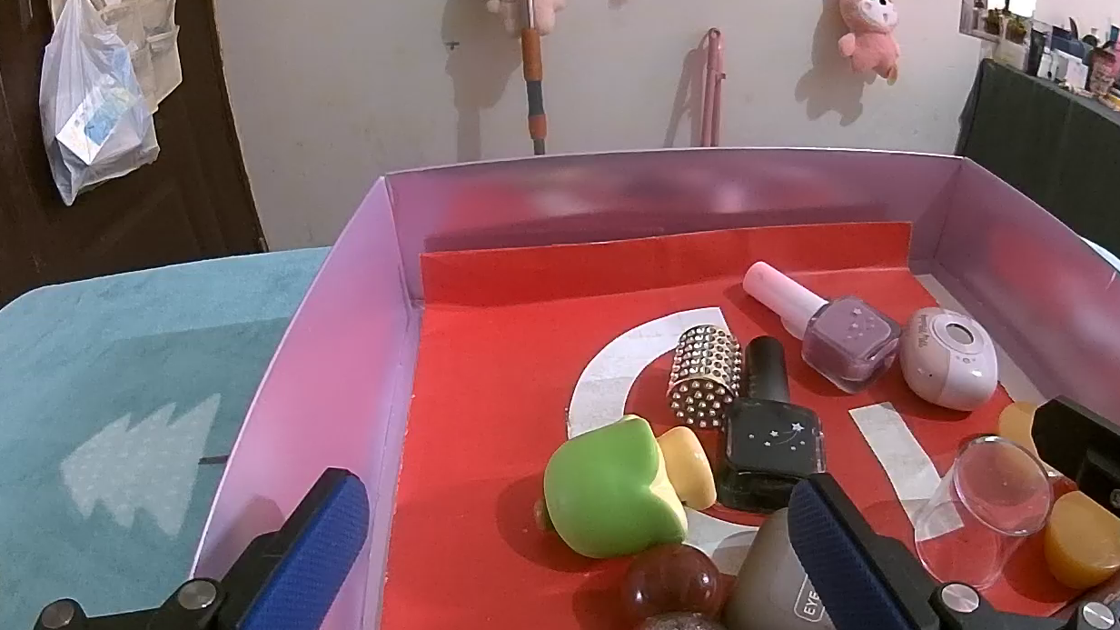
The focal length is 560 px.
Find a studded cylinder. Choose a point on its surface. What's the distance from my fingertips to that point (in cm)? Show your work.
Where the fingertips would meet: at (573, 469), depth ≈ 13.1 cm
Studded cylinder: at (703, 370), depth ≈ 19.1 cm
Ahead = object depth - fingertip depth = 19.1 - 13.1 = 6.0 cm
Right of the fingertips ≈ 4.5 cm
Down from the fingertips ≈ -1.8 cm
Total distance = √(ahead² + right² + down²) = √(6.0² + 4.5² + (-1.8)²) = 7.7 cm
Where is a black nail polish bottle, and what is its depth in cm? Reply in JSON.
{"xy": [771, 444], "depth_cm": 16.5}
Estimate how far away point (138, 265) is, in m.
0.748
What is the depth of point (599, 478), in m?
0.145
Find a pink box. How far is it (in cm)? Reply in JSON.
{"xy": [308, 397], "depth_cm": 14.6}
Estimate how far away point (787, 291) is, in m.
0.237
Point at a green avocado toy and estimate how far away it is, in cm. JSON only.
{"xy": [617, 507], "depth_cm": 14.0}
